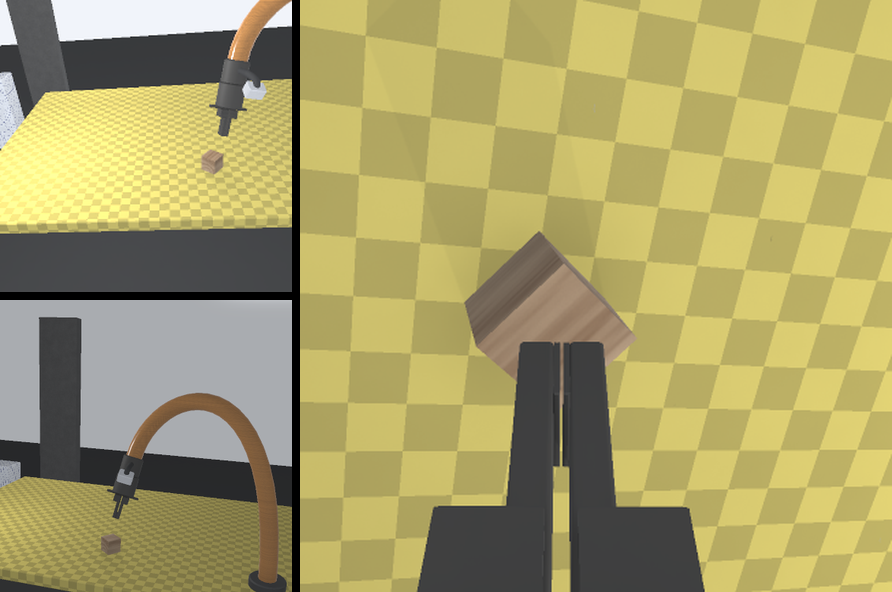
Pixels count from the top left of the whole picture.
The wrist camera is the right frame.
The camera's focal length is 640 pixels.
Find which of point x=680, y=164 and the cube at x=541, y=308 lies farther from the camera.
point x=680, y=164
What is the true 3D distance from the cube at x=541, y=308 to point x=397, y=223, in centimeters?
6.3
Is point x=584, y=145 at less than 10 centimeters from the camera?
No
